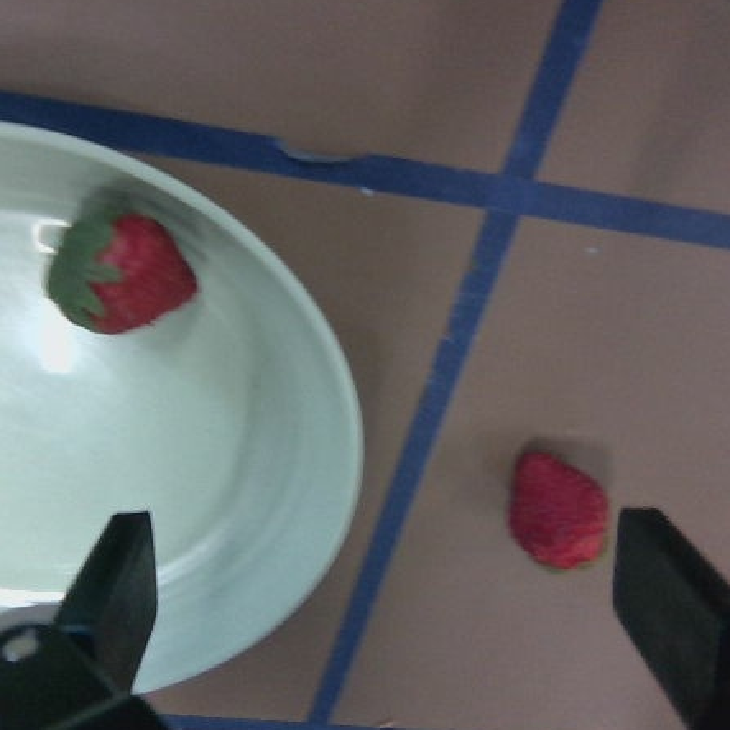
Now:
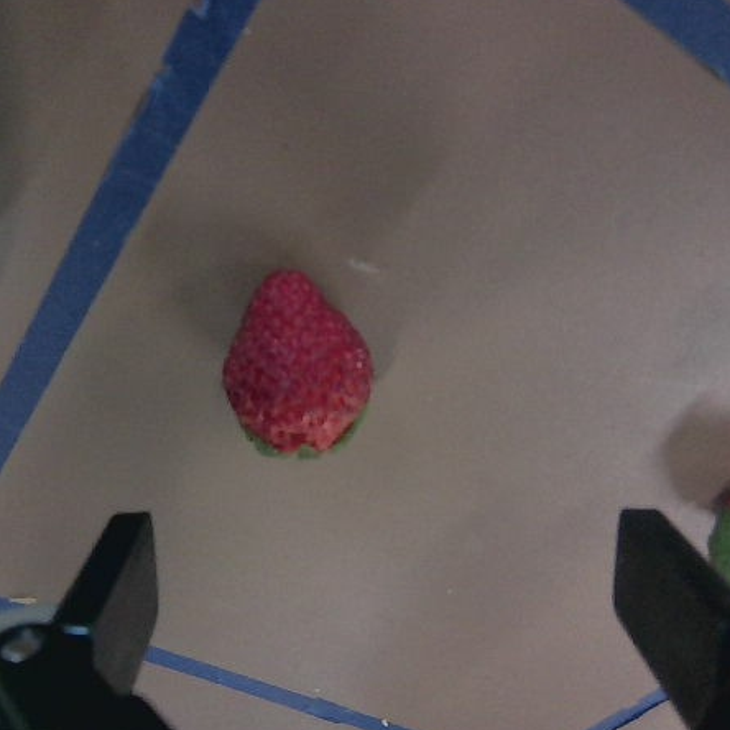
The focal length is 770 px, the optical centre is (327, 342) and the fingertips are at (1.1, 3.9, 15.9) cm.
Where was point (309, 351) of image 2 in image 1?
[568, 503]
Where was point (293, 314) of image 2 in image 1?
[549, 482]
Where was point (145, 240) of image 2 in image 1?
[436, 465]
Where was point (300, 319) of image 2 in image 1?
[554, 484]
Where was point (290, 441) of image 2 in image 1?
[571, 562]
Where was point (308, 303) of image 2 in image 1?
[555, 471]
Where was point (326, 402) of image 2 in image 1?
[588, 531]
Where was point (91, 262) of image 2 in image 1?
[406, 487]
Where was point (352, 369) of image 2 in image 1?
[597, 504]
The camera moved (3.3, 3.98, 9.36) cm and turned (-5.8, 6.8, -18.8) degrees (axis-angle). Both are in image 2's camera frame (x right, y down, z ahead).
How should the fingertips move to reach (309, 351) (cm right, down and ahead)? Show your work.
In image 1: (568, 503)
Lens distortion: small
With the camera's turn undone = (568, 503) rotated by (5.8, -6.8, 18.8) degrees = (420, 472)
Shift in y = 472 − 351 = 121 px
Pixels from centre = 472 − 342 = 130 px
Depth = (focal length × move down − pixels from centre × move ahead) ÷ shift = (770 × 3.98 − 130 × 9.36) ÷ 121 = (3064.6 − 1216.8) ÷ 121 = 1847.8 ÷ 121 = 15.3 cm
Right of the camera = (x − centre x) × depth ÷ focal length = (309 − 327) × 15.3 ÷ 770 = -0.4 cm
Down from the camera = (y − centre y) × depth ÷ focal length = (351 − 342) × 15.3 ÷ 770 = 0.2 cm
From the fingertips = (right, down, depth) − fingertips = (-0.4, 0.2, 15.3) − (1.1, 3.9, 15.9) = (-1.5, -3.7, -0.6) cm
Would the fingertips close on that exact spot? no
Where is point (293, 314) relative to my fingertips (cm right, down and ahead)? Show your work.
In image 1: (549, 482)
Lens distortion: small
With the camera's turn undone = (549, 482) rotated by (5.8, -6.8, 18.8) degrees = (410, 448)
Shift in y = 448 − 314 = 134 px
Pixels from centre = 448 − 342 = 106 px
Depth = (focal length × move down − pixels from centre × move ahead) ÷ shift = (770 × 3.98 − 106 × 9.36) ÷ 134 = (3064.6 − 992.16) ÷ 134 = 2072.44 ÷ 134 = 15.5 cm
Right of the camera = (x − centre x) × depth ÷ focal length = (293 − 327) × 15.5 ÷ 770 = -0.7 cm
Down from the camera = (y − centre y) × depth ÷ focal length = (314 − 342) × 15.5 ÷ 770 = -0.6 cm
From the fingertips = (right, down, depth) − fingertips = (-0.7, -0.6, 15.5) − (1.1, 3.9, 15.9) = (-1.8, -4.5, -0.4) cm
Would the fingertips close on that exact spot? no
